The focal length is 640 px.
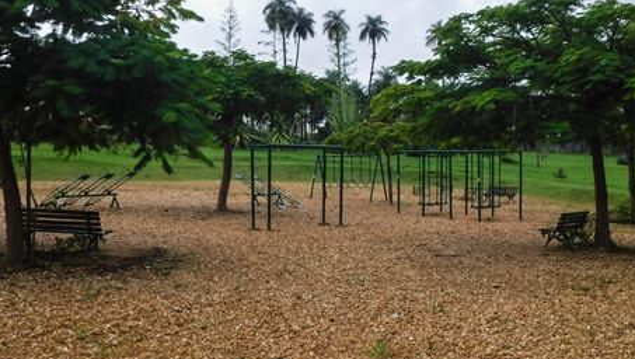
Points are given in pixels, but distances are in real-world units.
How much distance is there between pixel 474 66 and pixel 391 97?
1924mm

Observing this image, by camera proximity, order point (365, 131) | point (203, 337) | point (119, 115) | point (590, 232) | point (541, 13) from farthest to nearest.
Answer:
point (365, 131) → point (590, 232) → point (541, 13) → point (119, 115) → point (203, 337)

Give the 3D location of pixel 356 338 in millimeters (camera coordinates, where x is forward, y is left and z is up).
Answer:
(6807, -419, -1692)

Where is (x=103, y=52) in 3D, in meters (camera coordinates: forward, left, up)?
(8.35, 2.82, 1.67)

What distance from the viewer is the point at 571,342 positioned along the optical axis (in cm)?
675

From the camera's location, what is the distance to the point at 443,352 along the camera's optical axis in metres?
6.40

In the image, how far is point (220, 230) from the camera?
1541 cm

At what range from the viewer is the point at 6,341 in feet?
20.9

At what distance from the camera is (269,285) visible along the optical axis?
9235 millimetres

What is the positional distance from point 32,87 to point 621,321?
27.3 ft

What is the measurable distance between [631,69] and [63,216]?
993 centimetres

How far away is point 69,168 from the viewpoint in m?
33.8

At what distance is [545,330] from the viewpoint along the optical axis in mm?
7183

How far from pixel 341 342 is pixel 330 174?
117ft

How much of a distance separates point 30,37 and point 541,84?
8.32 meters

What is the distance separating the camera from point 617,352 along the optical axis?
647 cm

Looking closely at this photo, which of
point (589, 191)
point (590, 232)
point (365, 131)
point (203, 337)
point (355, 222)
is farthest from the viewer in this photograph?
point (589, 191)

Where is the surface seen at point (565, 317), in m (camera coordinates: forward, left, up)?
(7.74, -3.02, -1.68)

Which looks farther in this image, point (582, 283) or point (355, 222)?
point (355, 222)

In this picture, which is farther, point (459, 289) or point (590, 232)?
point (590, 232)

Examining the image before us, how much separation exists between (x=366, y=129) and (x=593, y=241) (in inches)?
441

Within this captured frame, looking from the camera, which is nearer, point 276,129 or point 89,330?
point 89,330

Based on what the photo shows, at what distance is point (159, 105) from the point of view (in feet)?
27.9
